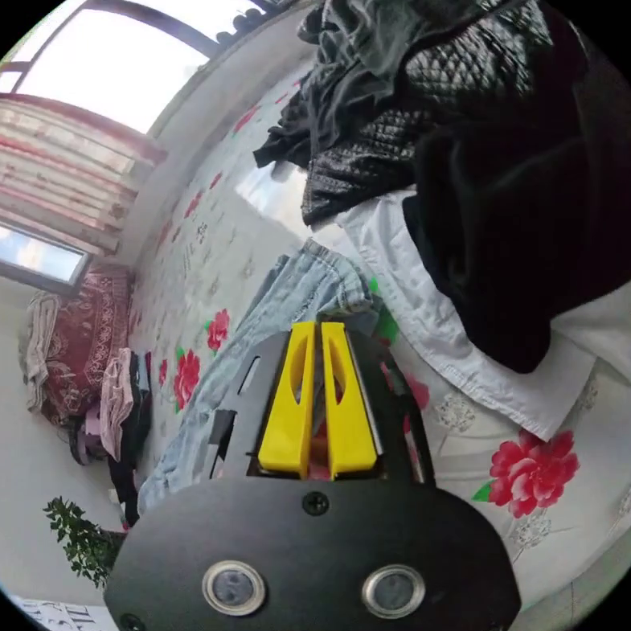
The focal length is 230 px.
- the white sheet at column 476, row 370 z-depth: 0.174 meters
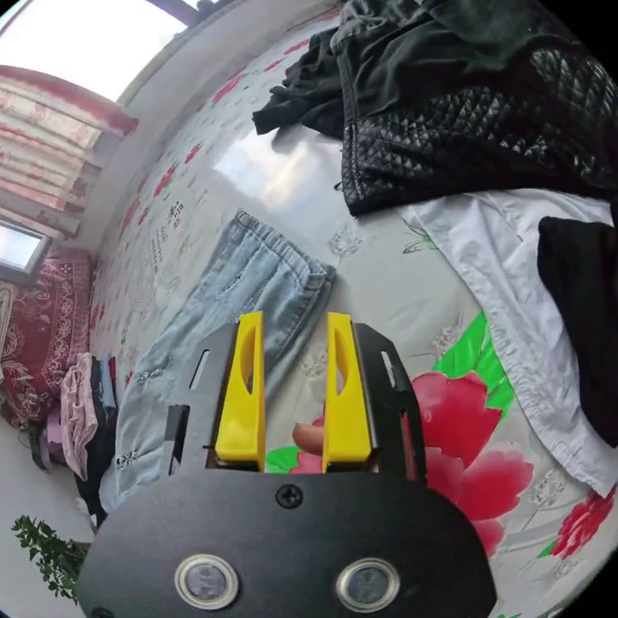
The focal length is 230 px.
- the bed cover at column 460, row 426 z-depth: 0.156 meters
